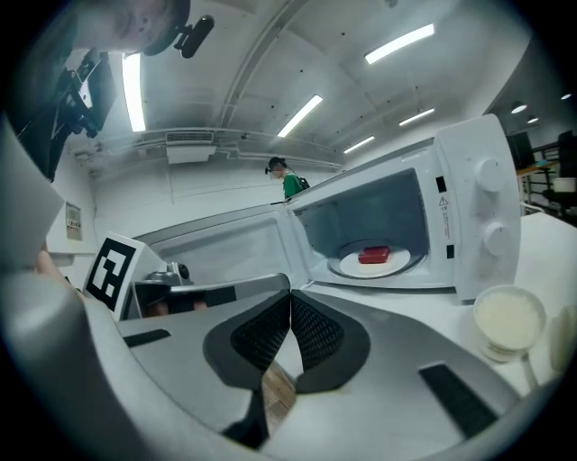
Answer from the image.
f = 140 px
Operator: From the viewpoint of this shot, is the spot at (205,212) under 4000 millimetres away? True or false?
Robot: True
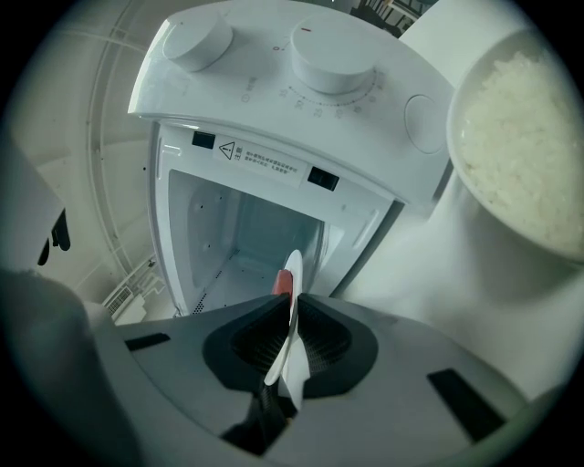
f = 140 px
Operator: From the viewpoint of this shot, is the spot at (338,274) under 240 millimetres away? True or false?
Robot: True
